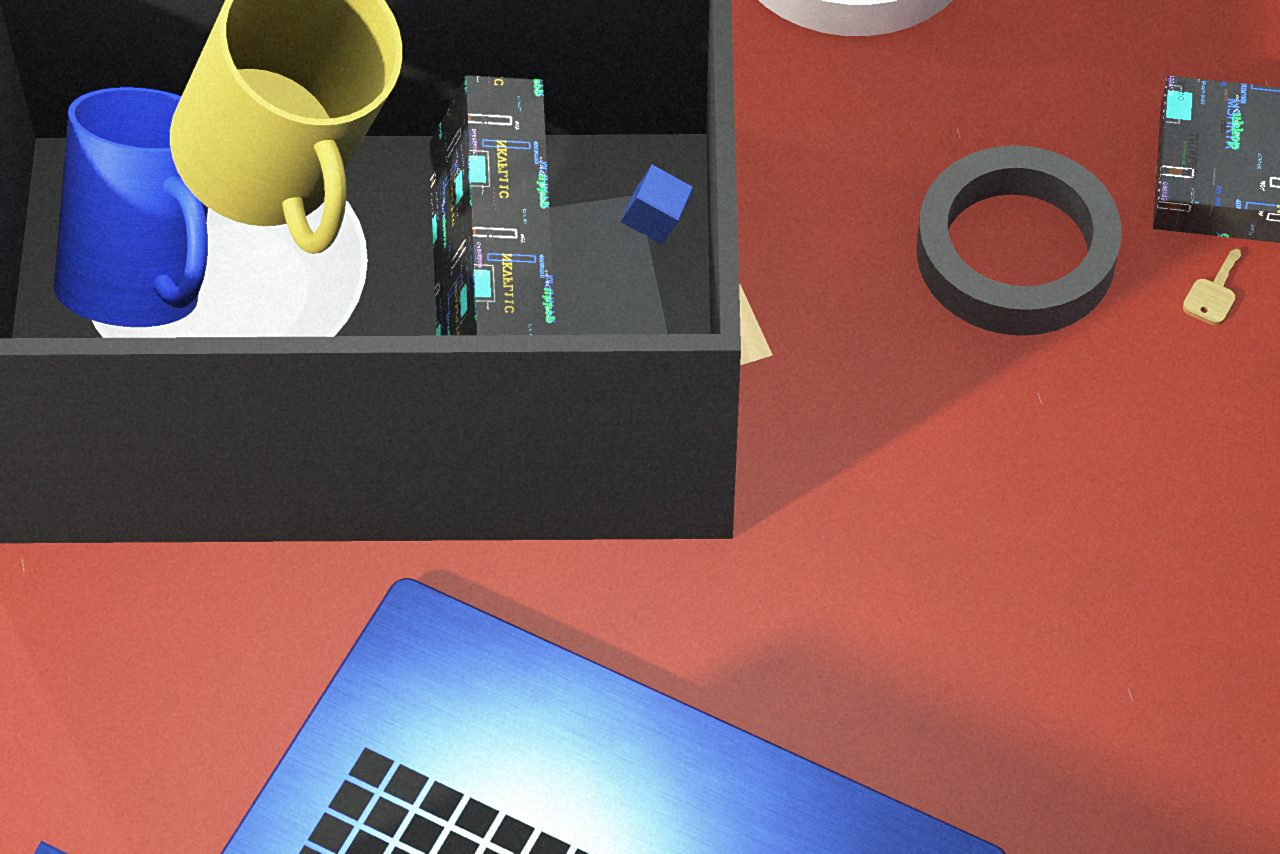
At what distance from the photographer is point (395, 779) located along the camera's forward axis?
1.507 metres

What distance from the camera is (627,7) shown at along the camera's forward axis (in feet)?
5.356

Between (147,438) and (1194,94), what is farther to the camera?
(1194,94)

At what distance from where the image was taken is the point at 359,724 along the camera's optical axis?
152.4 cm

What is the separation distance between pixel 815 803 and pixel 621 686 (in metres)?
0.110

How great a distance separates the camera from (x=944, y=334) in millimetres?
1657

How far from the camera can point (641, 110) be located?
67.12 inches

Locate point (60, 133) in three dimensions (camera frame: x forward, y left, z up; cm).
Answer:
(171.9, 31.2, 15.8)

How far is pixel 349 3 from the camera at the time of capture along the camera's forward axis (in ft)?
4.934

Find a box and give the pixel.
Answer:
[492, 211]

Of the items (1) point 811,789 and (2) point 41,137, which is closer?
(1) point 811,789

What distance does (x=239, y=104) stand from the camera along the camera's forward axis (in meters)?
1.459

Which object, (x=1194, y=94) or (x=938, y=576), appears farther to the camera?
(x=1194, y=94)

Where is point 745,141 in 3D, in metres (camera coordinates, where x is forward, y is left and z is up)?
(1.724, -0.057, 0.154)

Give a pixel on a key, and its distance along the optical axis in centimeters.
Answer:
[1212,295], 166.5 centimeters

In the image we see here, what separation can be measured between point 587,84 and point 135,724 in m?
0.417

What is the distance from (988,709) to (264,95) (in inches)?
18.30

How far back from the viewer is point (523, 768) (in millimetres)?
1511

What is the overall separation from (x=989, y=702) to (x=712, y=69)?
0.338m
